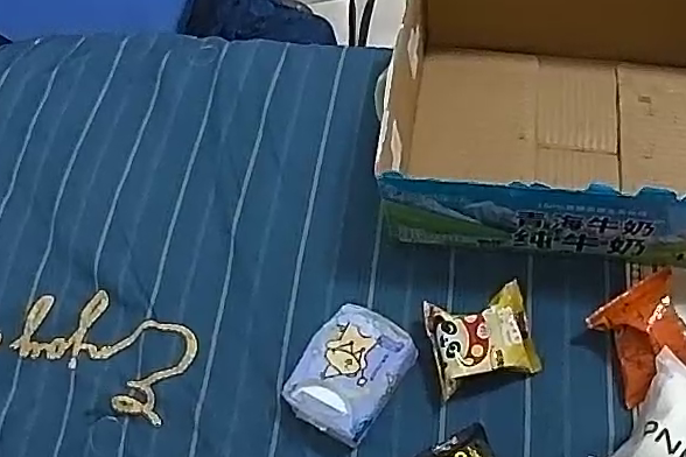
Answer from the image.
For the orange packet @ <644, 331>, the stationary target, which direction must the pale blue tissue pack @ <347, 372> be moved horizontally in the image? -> right
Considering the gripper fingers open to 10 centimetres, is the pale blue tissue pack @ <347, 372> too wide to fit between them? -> No
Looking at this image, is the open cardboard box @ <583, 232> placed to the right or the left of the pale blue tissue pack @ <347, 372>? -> right
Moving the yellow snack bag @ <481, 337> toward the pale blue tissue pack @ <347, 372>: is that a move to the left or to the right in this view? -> left
